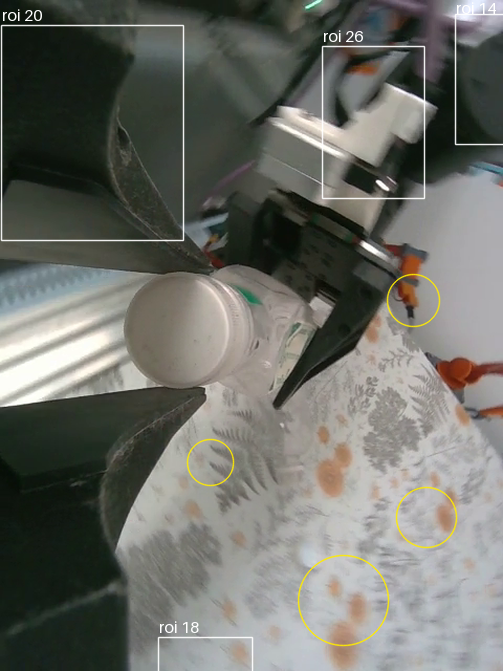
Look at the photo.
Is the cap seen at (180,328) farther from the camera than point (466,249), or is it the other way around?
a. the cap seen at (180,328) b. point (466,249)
b

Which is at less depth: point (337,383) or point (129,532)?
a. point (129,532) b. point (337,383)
a

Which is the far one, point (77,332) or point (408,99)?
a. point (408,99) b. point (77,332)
b

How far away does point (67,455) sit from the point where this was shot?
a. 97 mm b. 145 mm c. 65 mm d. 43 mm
c

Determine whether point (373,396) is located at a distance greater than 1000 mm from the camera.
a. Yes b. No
b

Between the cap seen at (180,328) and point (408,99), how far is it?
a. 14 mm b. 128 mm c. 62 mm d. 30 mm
b

